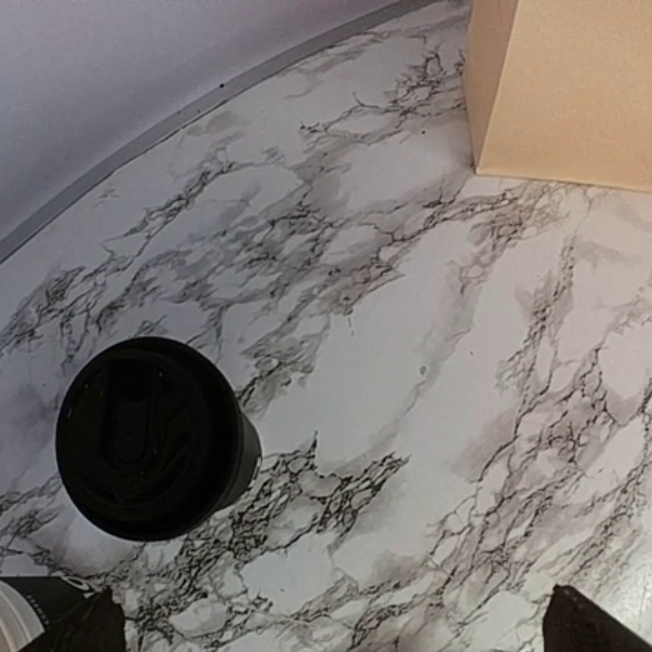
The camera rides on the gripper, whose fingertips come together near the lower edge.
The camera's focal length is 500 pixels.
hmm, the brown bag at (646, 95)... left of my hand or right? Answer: Right.
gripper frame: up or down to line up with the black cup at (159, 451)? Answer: Down.
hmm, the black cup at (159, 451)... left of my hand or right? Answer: Left.
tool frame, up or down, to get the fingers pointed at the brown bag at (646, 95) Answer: Up.
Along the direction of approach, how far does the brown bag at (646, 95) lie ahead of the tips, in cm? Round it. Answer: 22 cm.
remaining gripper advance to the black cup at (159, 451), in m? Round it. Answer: 0.10 m.
